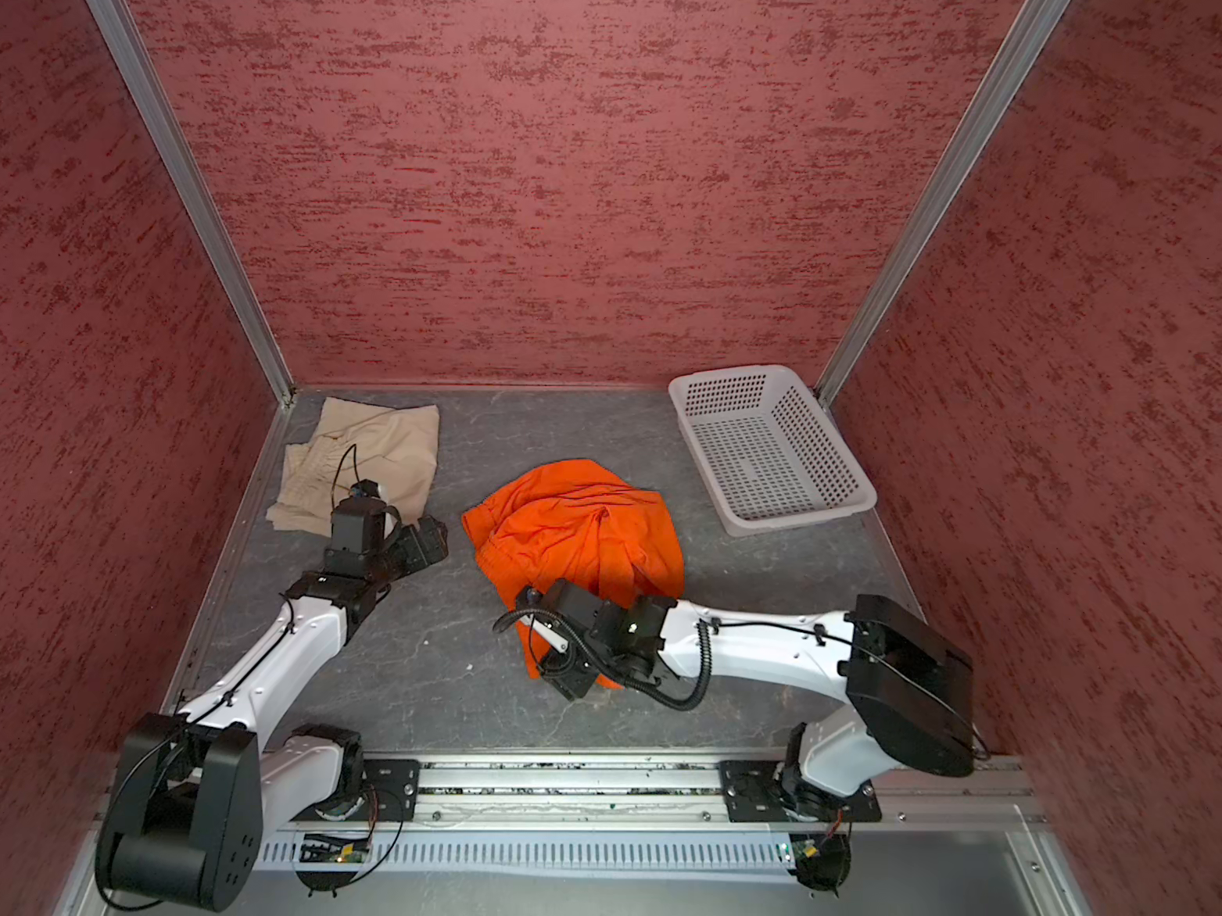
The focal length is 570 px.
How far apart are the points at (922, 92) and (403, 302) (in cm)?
89.7
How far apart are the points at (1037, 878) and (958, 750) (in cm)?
50.4
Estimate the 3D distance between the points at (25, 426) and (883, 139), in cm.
122.0
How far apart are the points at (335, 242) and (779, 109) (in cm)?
74.5
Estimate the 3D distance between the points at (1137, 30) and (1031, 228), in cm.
21.9
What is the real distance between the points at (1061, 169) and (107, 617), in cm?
138.0
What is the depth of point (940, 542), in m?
0.932
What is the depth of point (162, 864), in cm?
39.9
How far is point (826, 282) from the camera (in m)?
1.074
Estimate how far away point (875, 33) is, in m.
0.765
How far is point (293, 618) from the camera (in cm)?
56.7
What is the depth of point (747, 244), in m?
1.004
